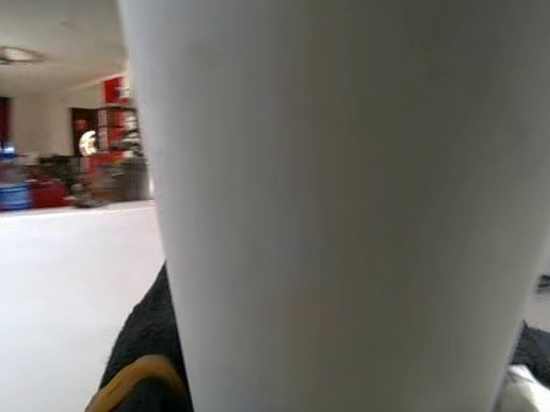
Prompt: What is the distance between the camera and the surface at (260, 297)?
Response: 0.055 metres

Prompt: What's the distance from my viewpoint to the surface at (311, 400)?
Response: 0.061 metres

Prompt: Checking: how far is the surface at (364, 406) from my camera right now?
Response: 0.060 metres

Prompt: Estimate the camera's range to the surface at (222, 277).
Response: 0.057 metres

